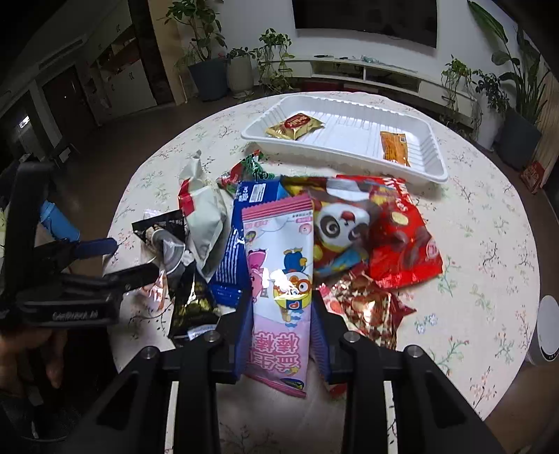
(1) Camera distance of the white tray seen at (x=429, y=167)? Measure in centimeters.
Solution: 22.3 cm.
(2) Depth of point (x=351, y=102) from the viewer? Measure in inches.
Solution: 12.4 in.
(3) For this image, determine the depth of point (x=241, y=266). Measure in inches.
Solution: 5.8 in.
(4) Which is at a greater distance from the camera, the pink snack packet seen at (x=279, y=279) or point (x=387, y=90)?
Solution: Point (x=387, y=90).
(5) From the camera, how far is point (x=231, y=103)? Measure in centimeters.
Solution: 185.0 cm.
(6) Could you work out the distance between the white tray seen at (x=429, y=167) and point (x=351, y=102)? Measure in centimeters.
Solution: 19.3 cm.
